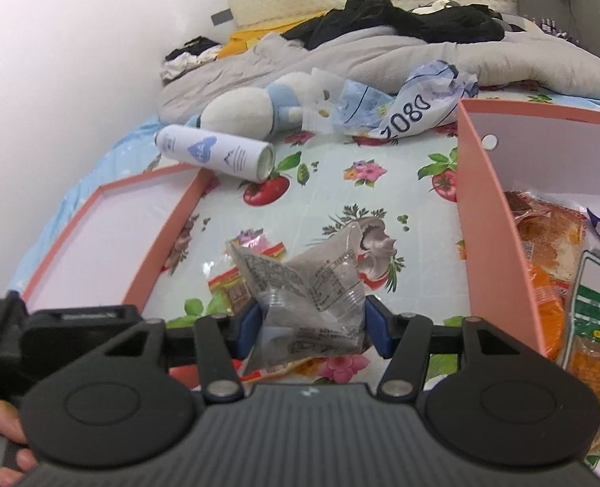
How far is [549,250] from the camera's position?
0.689ft

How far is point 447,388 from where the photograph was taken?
0.172 ft

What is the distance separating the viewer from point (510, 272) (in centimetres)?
11.8

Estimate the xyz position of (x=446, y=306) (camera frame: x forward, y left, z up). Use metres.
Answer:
(0.220, -0.120, -0.053)

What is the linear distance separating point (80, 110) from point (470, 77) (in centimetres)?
158.5

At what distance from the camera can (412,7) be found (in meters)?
1.200

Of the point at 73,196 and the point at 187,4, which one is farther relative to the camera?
the point at 187,4

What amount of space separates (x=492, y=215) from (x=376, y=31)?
2.331 ft

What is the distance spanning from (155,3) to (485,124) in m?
2.195

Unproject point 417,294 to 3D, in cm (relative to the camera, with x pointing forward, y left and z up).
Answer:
(23.7, -9.9, -4.4)

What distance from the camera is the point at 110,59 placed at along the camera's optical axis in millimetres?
1158

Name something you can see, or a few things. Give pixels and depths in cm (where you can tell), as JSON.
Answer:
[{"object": "clear bag", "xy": [310, 300]}, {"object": "white can", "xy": [216, 152], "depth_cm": 39.4}, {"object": "pink box", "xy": [502, 240], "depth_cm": 13.2}]

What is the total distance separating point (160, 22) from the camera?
143.1cm

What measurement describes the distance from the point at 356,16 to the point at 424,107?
574mm

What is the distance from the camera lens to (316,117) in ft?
1.452

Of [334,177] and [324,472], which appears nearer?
[324,472]

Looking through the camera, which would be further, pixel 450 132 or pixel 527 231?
pixel 450 132

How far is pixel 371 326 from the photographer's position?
0.116m
